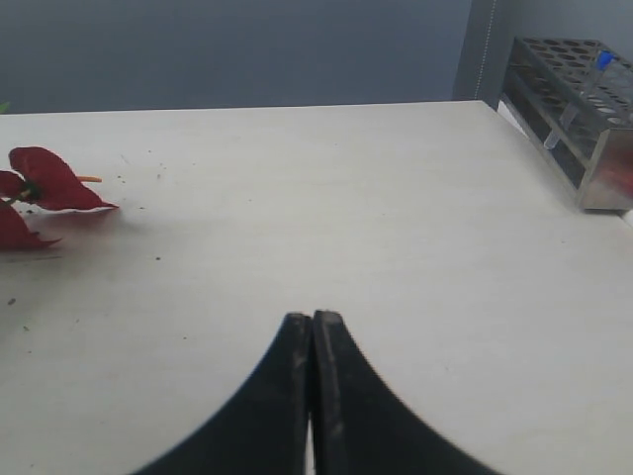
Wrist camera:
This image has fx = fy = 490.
(1) From the fingertips, how far forward (along the gripper axis) is the red flower near (x=51, y=187), in centimetres? Just the number.
Solution: 29.0
(2) What lateral offset do the fingertips have to make up to be aligned with the red flower near (x=51, y=187), in centimetres?
Solution: left: 21.4
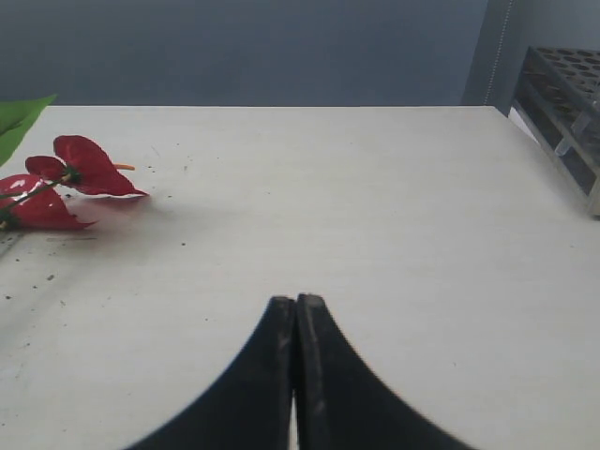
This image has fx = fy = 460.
(3) From the fingertips, how far forward (along the gripper axis) is the red flower near (x=88, y=172), in centimetres? Just the number.
Solution: 30.2
(4) What lateral offset do the fingertips have to make up to be aligned with the red flower near (x=88, y=172), in centimetres?
Solution: left: 18.5
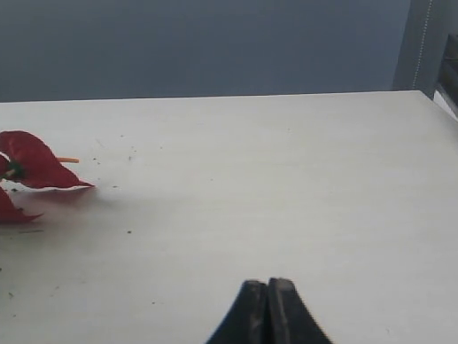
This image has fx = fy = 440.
(5) From the fingertips, how far forward (along the gripper axis) is the red flower near (x=34, y=166), in centimetres? Just the number.
Solution: 29.0
(6) What lateral offset do the fingertips have to make up to be aligned with the red flower near (x=34, y=166), in centimetres?
Solution: left: 21.3
